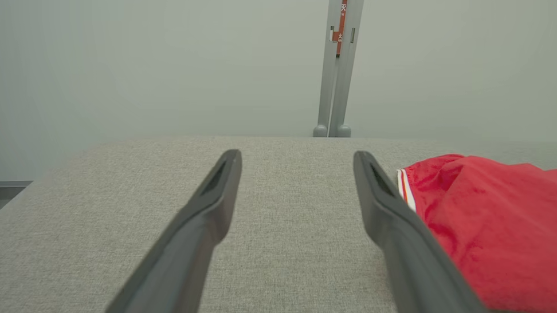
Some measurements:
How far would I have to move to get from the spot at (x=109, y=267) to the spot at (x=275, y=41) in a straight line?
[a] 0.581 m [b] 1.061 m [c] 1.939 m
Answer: a
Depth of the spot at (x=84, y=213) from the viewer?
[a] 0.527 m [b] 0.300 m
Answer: b
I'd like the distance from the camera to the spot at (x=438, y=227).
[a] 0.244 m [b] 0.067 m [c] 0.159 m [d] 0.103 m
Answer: a
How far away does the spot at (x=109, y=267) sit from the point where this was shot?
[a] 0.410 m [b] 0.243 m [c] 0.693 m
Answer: b
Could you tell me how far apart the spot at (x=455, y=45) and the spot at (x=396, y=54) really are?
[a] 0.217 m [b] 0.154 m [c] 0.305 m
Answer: b
